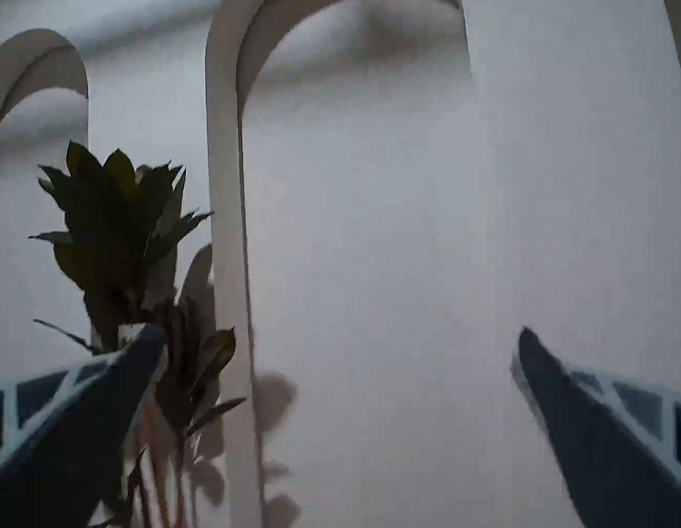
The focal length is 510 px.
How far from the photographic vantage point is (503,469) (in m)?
1.405

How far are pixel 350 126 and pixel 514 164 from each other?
55.9 centimetres

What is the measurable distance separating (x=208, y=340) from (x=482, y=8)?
116.7 cm

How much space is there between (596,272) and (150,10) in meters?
1.595

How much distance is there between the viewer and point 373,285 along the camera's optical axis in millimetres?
1544

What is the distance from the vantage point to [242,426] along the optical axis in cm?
158.2

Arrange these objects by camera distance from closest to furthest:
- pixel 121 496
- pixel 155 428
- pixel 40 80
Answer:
pixel 121 496
pixel 155 428
pixel 40 80

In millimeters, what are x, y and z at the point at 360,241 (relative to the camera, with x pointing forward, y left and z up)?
(1559, -60, 64)

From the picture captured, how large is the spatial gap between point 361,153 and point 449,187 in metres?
0.293

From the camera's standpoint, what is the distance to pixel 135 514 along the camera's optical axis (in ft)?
4.886

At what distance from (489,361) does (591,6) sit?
0.974 metres

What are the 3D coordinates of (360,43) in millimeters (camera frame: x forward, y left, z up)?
(1570, -64, 702)

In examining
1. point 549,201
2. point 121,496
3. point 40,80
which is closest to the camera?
point 549,201

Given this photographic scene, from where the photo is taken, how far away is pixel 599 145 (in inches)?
46.02

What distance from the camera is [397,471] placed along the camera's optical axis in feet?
4.951

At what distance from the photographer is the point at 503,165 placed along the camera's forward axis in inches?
48.97

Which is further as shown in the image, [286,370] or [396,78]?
[286,370]

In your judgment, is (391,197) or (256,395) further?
(256,395)

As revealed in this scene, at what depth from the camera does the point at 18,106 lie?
2084 mm

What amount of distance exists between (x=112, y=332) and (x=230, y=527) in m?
0.660

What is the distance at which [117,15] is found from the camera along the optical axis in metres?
1.663

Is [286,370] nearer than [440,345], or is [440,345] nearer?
[440,345]

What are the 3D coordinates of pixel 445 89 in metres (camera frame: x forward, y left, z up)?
(1.476, -0.315, 0.515)
